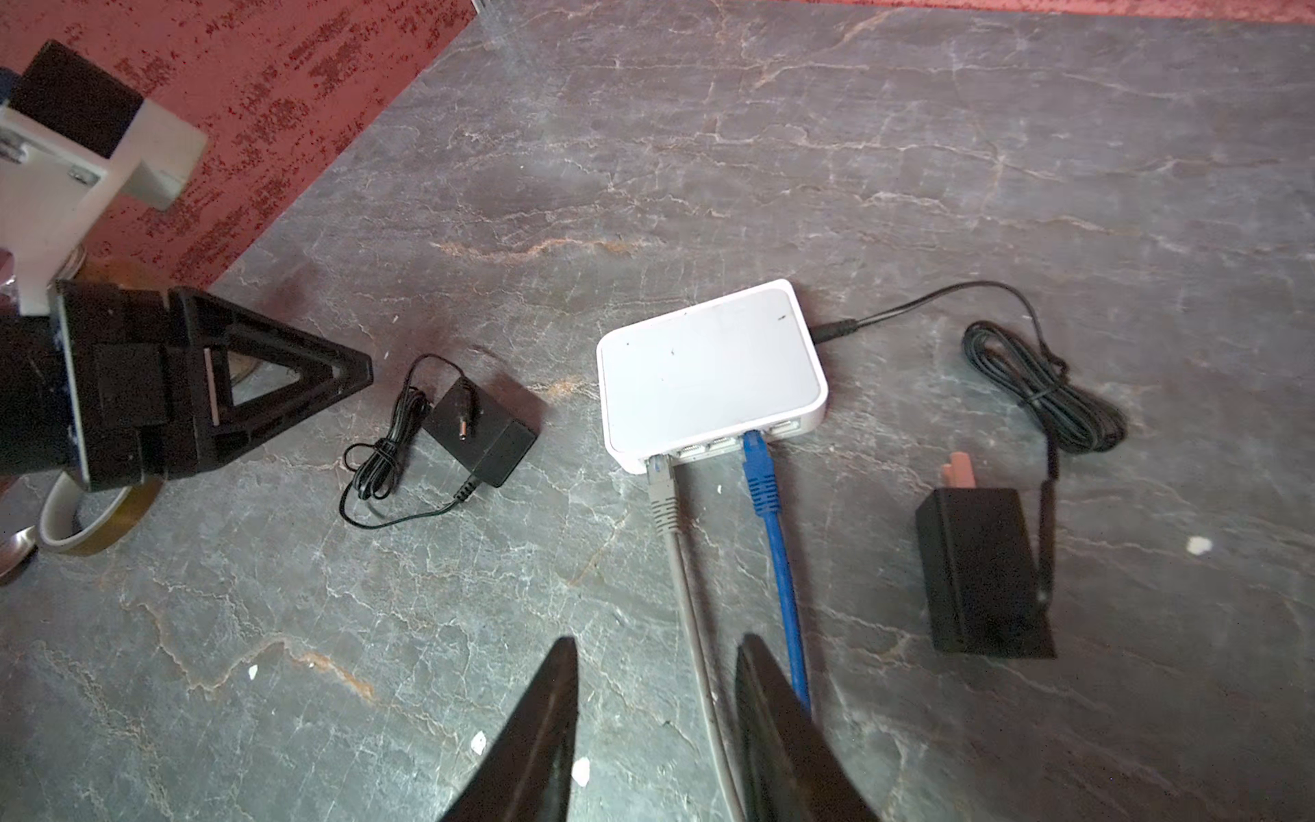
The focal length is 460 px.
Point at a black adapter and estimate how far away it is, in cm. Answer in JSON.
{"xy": [472, 426], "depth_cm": 24.2}
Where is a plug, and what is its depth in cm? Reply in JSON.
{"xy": [974, 546], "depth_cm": 15.3}
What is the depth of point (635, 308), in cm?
27.9
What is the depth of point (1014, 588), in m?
0.145
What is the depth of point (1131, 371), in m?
0.192
